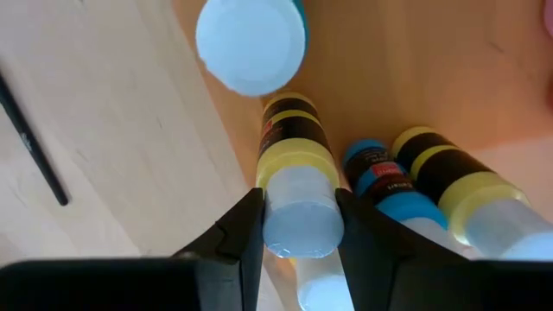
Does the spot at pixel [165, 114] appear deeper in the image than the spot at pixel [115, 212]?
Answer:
nope
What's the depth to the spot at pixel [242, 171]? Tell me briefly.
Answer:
20.0 cm.
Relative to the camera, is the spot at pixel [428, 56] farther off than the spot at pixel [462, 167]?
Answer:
yep
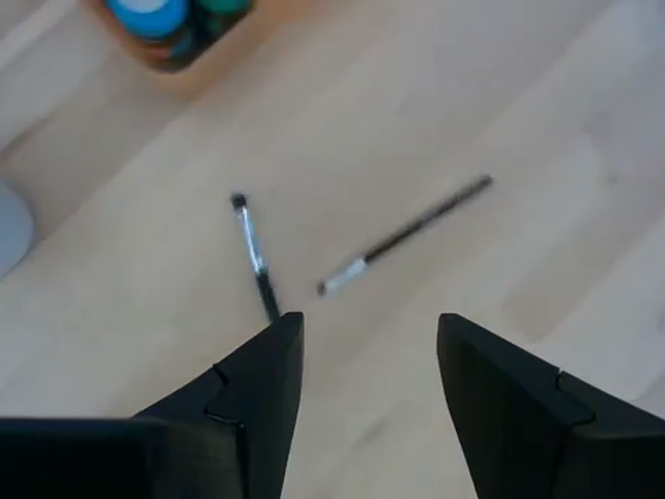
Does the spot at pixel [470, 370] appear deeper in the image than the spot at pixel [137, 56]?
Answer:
nope
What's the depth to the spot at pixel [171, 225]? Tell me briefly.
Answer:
27.6 cm.
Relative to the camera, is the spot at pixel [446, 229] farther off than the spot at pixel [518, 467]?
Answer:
yep
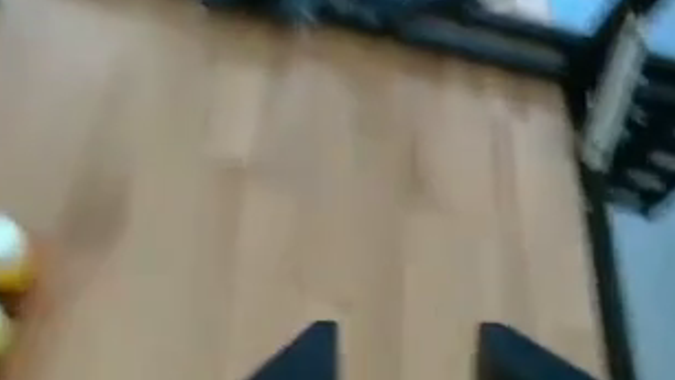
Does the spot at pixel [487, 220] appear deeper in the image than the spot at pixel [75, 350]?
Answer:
yep
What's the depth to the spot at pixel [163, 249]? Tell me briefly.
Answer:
56.0 cm.
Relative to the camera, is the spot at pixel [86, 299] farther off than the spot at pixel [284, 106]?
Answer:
nope
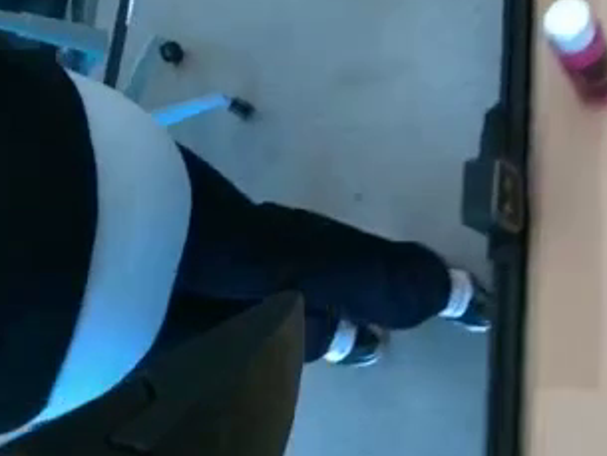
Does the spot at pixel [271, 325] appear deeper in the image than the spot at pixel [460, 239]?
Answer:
nope
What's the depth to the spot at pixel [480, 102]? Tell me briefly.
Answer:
143.6 cm.
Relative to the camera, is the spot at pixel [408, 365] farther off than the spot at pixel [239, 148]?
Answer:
nope
